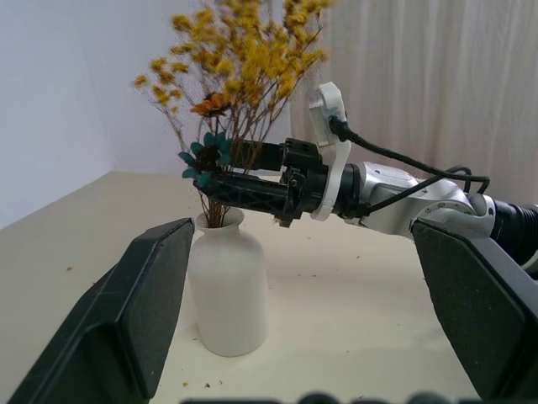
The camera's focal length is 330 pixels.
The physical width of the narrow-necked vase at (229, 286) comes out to 7.2 cm.
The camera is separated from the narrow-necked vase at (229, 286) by 29.3 cm.
